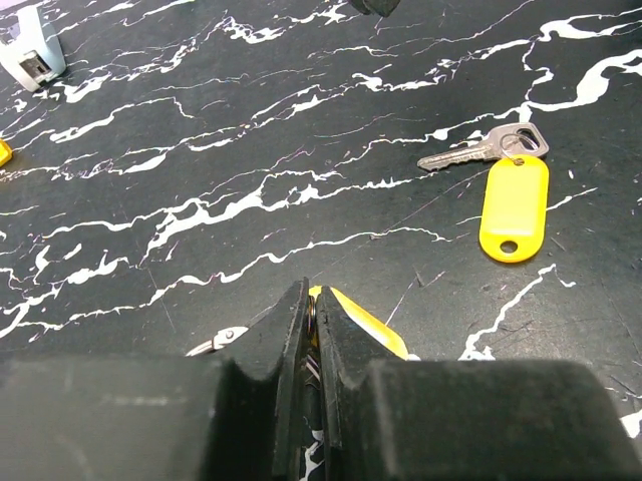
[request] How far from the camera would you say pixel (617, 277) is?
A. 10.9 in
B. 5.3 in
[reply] B.
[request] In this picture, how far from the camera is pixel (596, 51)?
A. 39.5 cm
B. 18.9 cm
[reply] B.
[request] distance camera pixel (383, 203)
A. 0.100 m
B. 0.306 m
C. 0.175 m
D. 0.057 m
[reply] C.
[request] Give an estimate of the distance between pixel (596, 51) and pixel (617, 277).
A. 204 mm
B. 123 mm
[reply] B.
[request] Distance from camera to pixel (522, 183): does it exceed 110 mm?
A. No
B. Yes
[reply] B.
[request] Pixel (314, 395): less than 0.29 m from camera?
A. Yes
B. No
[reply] A.
